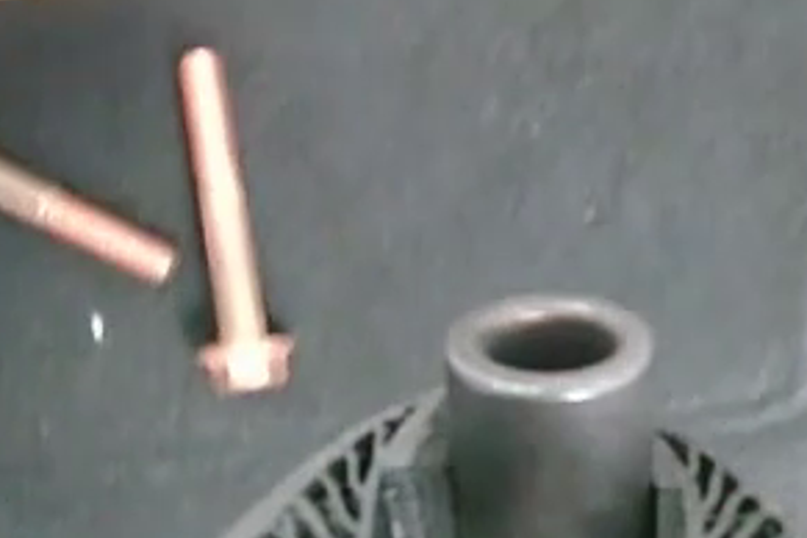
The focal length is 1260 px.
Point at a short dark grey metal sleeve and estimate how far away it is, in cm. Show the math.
Location: (547, 417)
Edge pixels: (453, 506), (653, 506)
Size in pixels = 653 − 453 = 200 px
True size ≈ 1.9 cm
Distance = focal length × true size / size in pixels = 1260 × 1.9 / 200 = 12.0 cm
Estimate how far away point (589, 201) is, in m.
0.273
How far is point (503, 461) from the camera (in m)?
0.115
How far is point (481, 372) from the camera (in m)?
0.114
